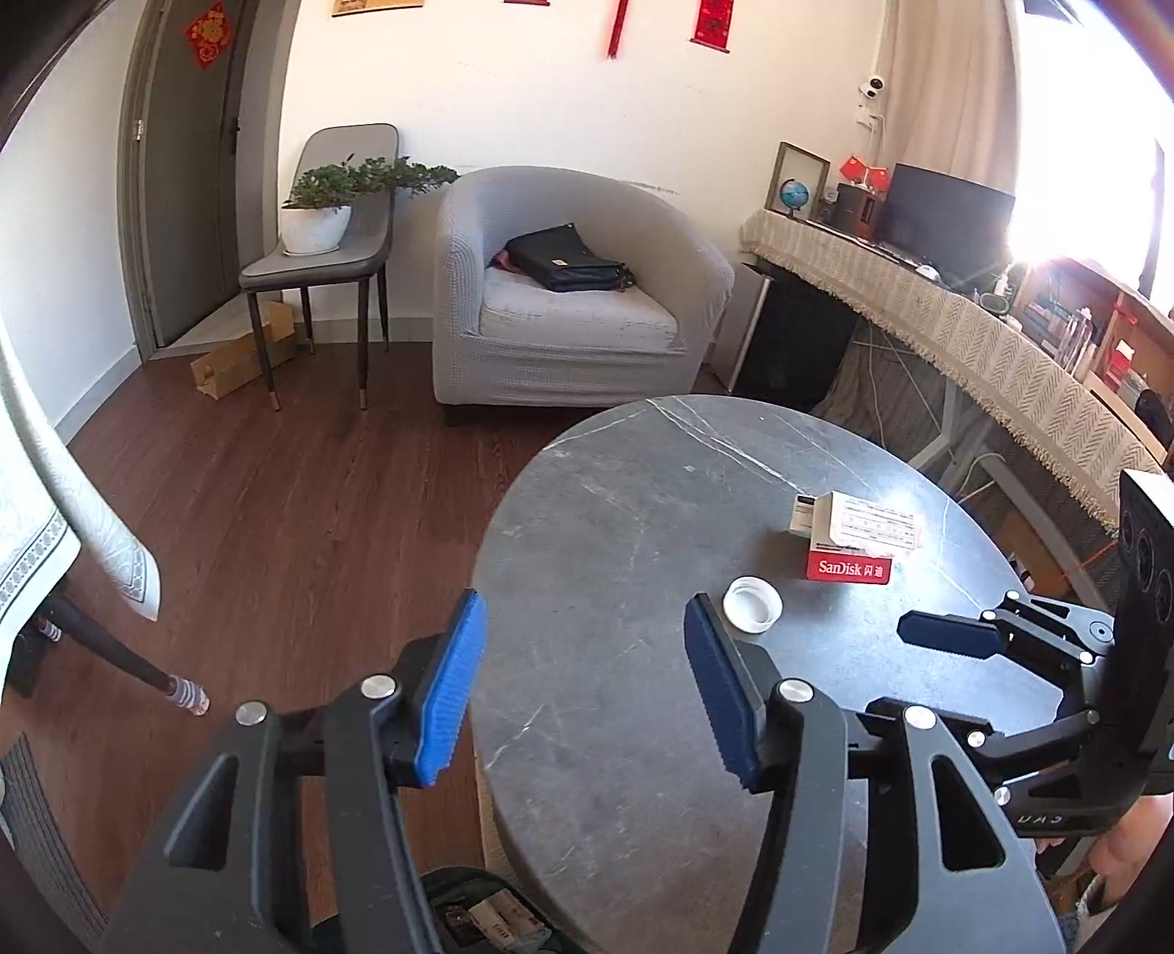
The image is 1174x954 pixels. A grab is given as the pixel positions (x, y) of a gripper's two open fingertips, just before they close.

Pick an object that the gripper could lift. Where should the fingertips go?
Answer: [[799, 522], [911, 572]]

